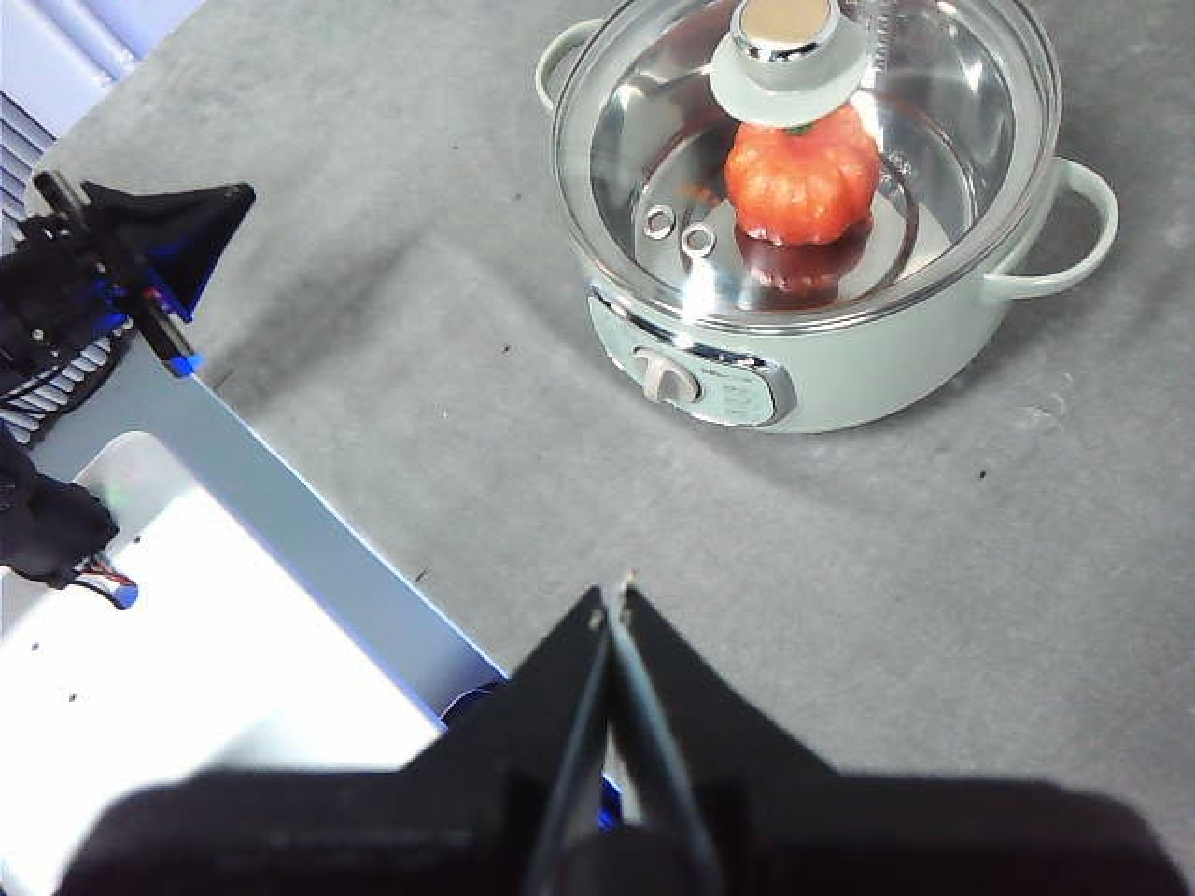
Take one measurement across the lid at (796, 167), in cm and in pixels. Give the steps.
True size ~ 23.4 cm
Edges: (555, 167), (1048, 167)
Size in pixels = 1048 - 555 = 493 px
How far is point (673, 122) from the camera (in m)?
0.506
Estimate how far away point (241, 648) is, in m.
0.512
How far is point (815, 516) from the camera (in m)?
0.473
